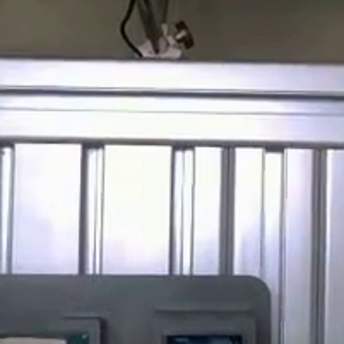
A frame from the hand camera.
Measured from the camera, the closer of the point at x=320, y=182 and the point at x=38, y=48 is the point at x=320, y=182.
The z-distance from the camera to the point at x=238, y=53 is 1.16 m.
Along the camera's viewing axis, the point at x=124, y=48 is 1.16 m out.
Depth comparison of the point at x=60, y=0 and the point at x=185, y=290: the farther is the point at x=60, y=0.
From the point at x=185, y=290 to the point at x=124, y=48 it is 0.92 m.
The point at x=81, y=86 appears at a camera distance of 0.30 m.
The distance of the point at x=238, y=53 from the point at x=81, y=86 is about 0.89 m.
